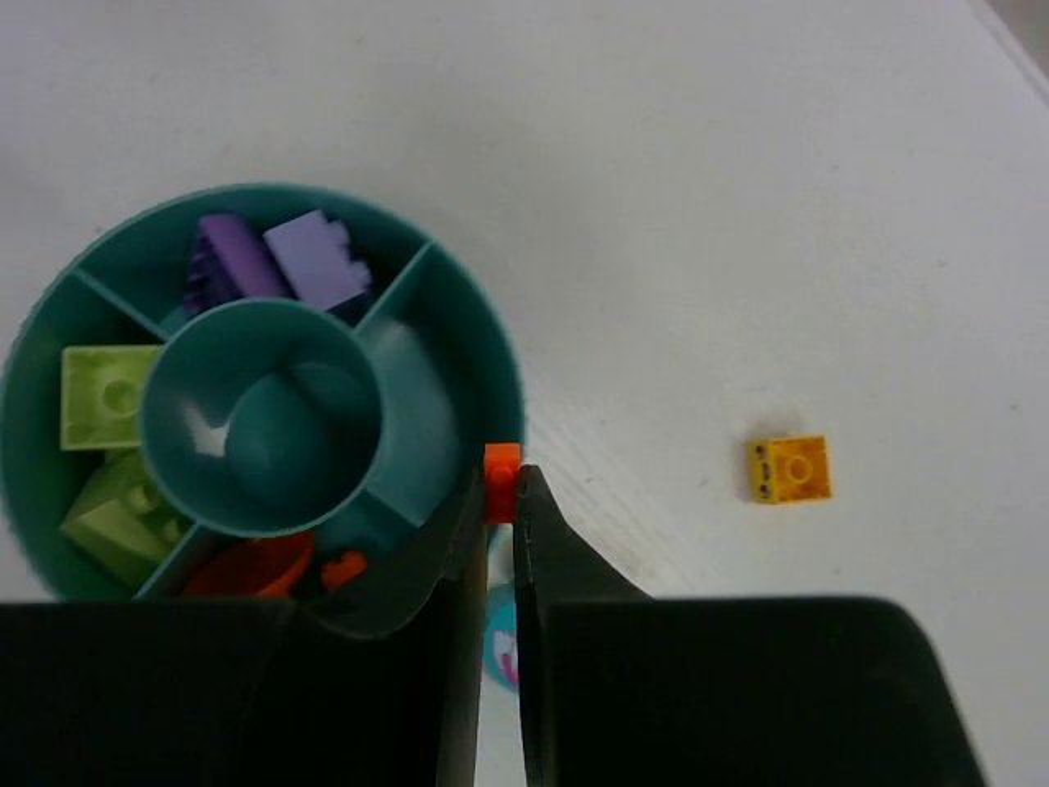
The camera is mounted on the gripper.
What depth does the camera see the yellow lego at? A rough figure will do.

31 centimetres

Test: the yellow lego width greater than 6 centimetres? Return a boolean.

False

